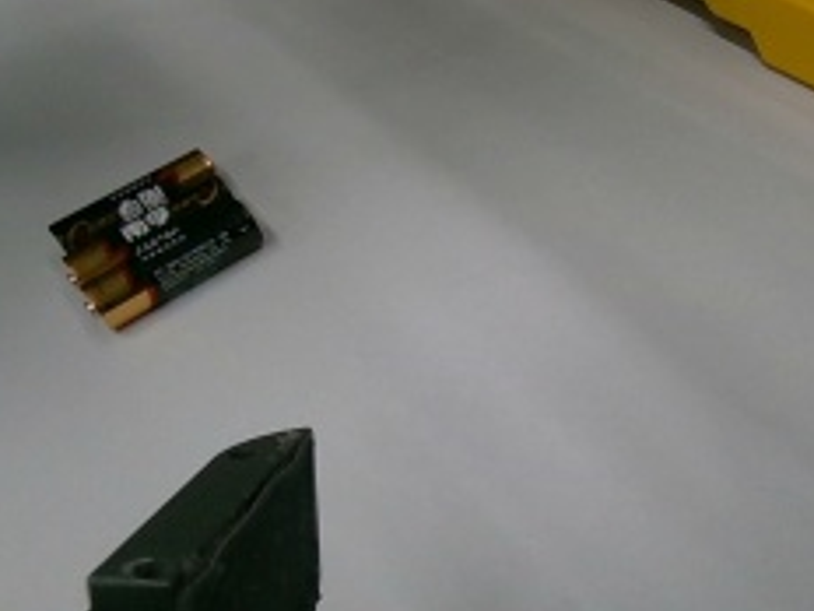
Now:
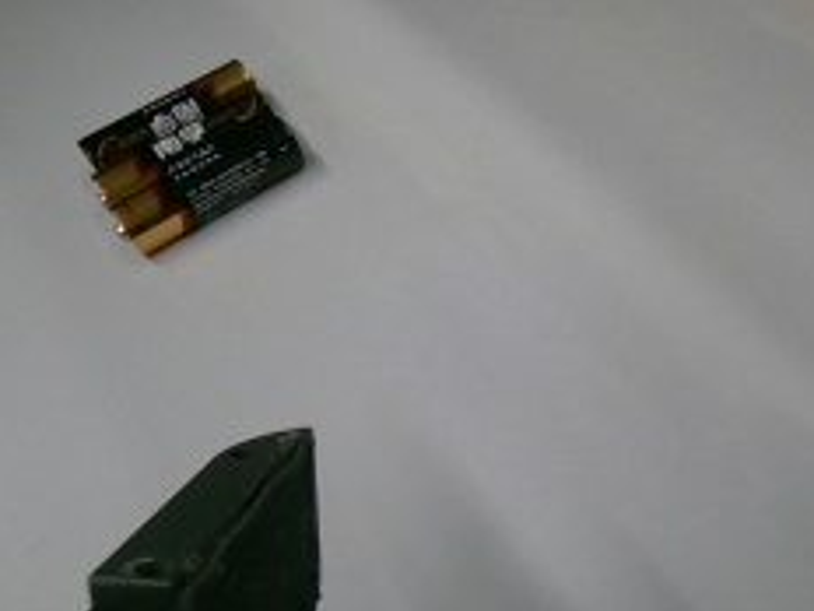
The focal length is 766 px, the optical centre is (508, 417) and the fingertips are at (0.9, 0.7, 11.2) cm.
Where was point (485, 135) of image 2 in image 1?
[432, 212]
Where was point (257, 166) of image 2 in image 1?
[219, 246]
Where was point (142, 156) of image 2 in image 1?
[110, 238]
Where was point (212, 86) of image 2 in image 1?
[175, 173]
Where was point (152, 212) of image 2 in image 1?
[122, 290]
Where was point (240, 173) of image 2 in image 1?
[204, 252]
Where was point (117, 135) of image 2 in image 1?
[87, 219]
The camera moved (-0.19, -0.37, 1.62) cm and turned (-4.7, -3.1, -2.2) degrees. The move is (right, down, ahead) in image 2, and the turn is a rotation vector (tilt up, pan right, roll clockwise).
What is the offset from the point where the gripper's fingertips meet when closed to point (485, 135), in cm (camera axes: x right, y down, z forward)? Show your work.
Match in image 1: (432, 212)
Lens distortion: small
Without the rotation = (432, 212) rotated by (4.7, 3.1, 2.2) degrees = (482, 142)
Shift in y = 142 − 135 = 7 px, too small to triangulate
Estimated depth ≈ 20.2 cm
Right of the camera = (x − centre x) × depth ÷ focal length = (485 − 508) × 20.2 ÷ 766 = -0.6 cm
Down from the camera = (y − centre y) × depth ÷ focal length = (135 − 417) × 20.2 ÷ 766 = -7.4 cm
Offset = (right, down, depth) − fingertips = (-0.6, -7.4, 20.2) − (0.9, 0.7, 11.2) = (-1.5, -8.1, 9.0) cm
Between the fingers? no
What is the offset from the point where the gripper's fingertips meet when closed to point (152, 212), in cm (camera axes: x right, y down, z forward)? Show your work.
Match in image 1: (122, 290)
Lens distortion: small
Without the rotation = (122, 290) rotated by (4.7, 3.1, 2.2) degrees = (173, 215)
Shift in x = 173 − 152 = 21 px
Pixels from centre = 173 − 508 = -335 px
Depth = (focal length × move right − pixels from centre × move ahead) ÷ shift = (766 × (-0.19) − (-335) × 1.62) ÷ 21 = (-145.54 − (-542.7)) ÷ 21 = 397.16 ÷ 21 = 18.9 cm
Right of the camera = (x − centre x) × depth ÷ focal length = (152 − 508) × 18.9 ÷ 766 = -8.8 cm
Down from the camera = (y − centre y) × depth ÷ focal length = (212 − 417) × 18.9 ÷ 766 = -5.1 cm
Offset = (right, down, depth) − fingertips = (-8.8, -5.1, 18.9) − (0.9, 0.7, 11.2) = (-9.7, -5.8, 7.7) cm
Between the fingers? no
